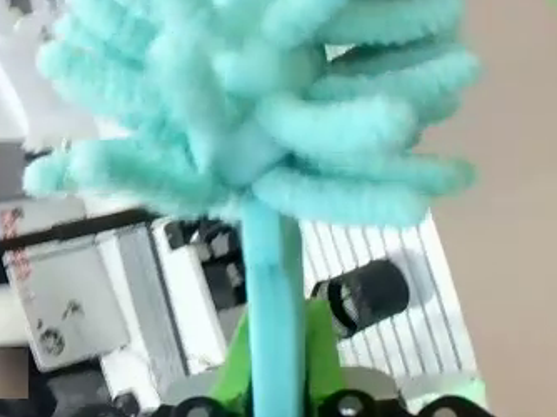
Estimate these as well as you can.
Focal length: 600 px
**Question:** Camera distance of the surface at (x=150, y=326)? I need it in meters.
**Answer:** Seen from the camera, the surface at (x=150, y=326) lies at a depth of 1.067 meters.

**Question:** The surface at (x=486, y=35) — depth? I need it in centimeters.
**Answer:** The surface at (x=486, y=35) has a depth from the camera of 44.3 centimeters.

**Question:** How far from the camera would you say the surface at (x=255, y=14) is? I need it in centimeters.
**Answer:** The distance from the camera to the surface at (x=255, y=14) is 10.4 centimeters.

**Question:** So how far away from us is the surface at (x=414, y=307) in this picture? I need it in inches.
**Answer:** The surface at (x=414, y=307) sits 29.3 inches from the camera.

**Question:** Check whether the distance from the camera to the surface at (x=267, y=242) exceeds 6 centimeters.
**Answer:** yes

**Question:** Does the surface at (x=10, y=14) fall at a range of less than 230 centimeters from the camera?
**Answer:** yes

